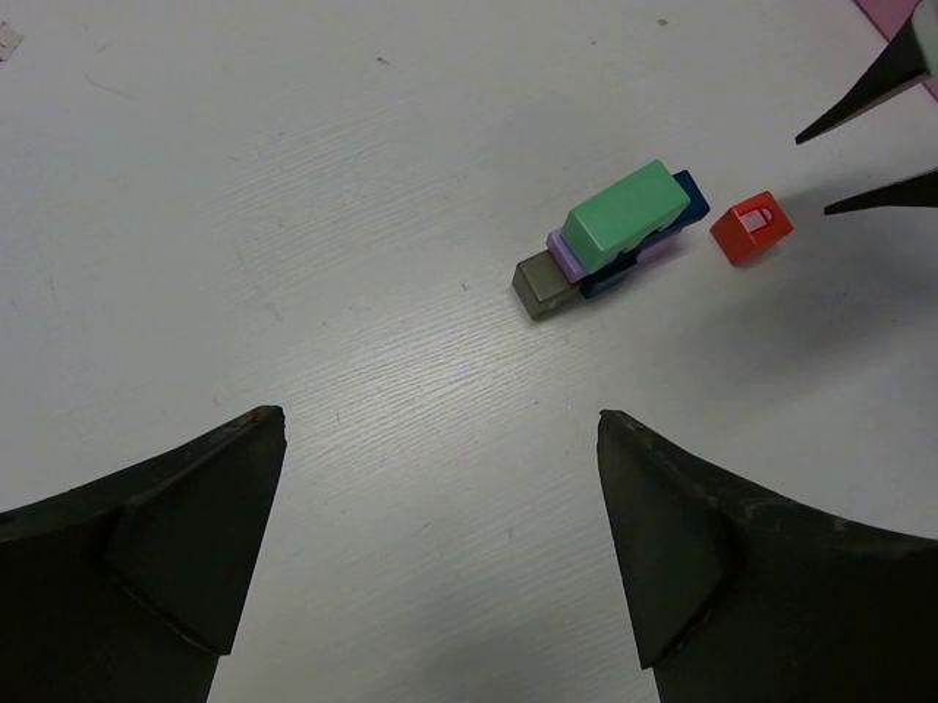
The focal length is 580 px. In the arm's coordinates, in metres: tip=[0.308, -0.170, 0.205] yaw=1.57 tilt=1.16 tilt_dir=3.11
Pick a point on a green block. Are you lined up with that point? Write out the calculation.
Green block: pixel (647, 201)
Going straight down, the gripper lands at: (432, 475)
Gap right in the image ≈ 0.109 m
Gap up in the image ≈ 0.135 m
Image right, in the arm's axes = (cos(yaw), sin(yaw)) = (cos(1.57), sin(1.57)) = (0.001, 1.000)
Image up, in the arm's axes = (-sin(yaw), cos(yaw)) = (-1.000, 0.001)
Move = gap right · image right + gap up · image up = 0.109 · (0.001, 1.000) + 0.135 · (-1.000, 0.001) = (-0.135, 0.109) m
Goal = tip + move = (0.308, -0.170) + (-0.135, 0.109) = (0.173, -0.061) m
Distance to move = √((-0.135)² + 0.109²) = 0.174 m
Lined up (within 0.02 m)? 0.174 ≥ 0.02, so no
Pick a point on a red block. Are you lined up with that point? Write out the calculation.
Red block: pixel (751, 227)
Going straight down, the gripper lands at: (432, 475)
Gap right in the image ≈ 0.191 m
Gap up in the image ≈ 0.146 m
Image right, in the arm's axes = (cos(yaw), sin(yaw)) = (cos(1.57), sin(1.57)) = (0.001, 1.000)
Image up, in the arm's axes = (-sin(yaw), cos(yaw)) = (-1.000, 0.001)
Move = gap right · image right + gap up · image up = 0.191 · (0.001, 1.000) + 0.146 · (-1.000, 0.001) = (-0.146, 0.191) m
Goal = tip + move = (0.308, -0.170) + (-0.146, 0.191) = (0.162, 0.021) m
Distance to move = √((-0.146)² + 0.191²) = 0.240 m
Lined up (within 0.02 m)? 0.240 ≥ 0.02, so no
